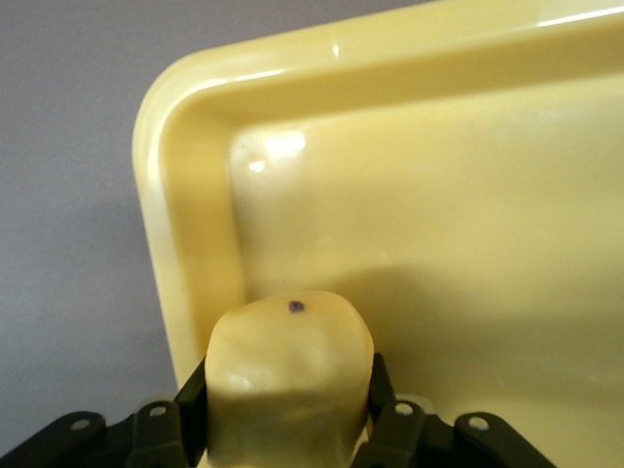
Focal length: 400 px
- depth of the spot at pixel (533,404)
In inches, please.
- 6.3 inches
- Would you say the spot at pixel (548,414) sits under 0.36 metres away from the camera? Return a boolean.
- True
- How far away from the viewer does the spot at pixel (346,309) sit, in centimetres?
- 13.9 centimetres
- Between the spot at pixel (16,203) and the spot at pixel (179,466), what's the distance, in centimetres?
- 20.3 centimetres
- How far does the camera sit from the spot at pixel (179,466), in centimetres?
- 8.5 centimetres
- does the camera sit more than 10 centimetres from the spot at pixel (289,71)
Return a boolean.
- True
